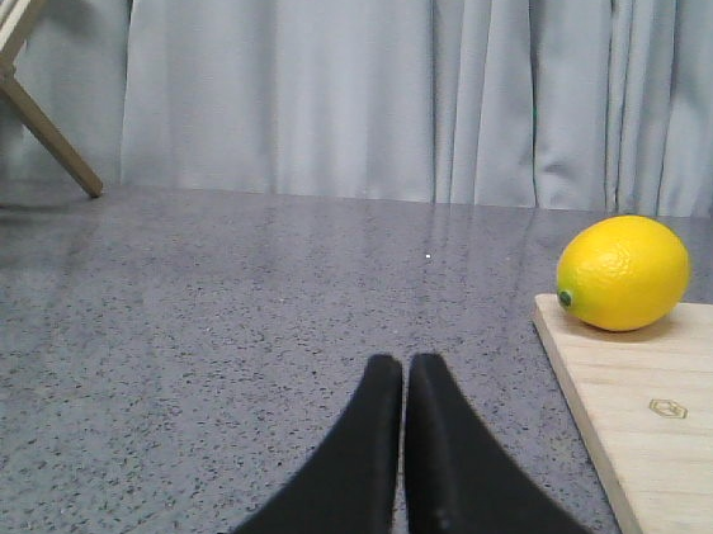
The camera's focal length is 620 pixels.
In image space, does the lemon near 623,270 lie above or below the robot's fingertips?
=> In the image, the lemon near 623,270 is above the robot's fingertips.
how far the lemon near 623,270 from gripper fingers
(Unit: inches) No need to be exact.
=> I estimate 10 inches.
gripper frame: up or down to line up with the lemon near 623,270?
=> It's down.
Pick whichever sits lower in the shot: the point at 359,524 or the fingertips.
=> In the shot, the point at 359,524 appears lower than the fingertips.
